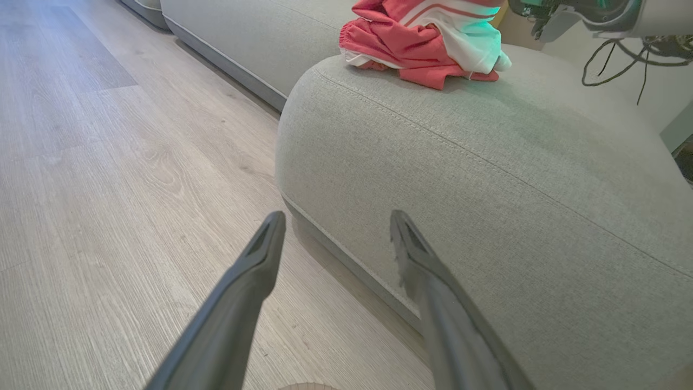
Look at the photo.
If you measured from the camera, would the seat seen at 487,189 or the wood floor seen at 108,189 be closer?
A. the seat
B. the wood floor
A
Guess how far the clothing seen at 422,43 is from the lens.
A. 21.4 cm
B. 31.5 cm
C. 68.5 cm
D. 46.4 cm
B
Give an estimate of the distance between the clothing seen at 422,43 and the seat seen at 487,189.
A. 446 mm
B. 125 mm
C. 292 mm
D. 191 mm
D
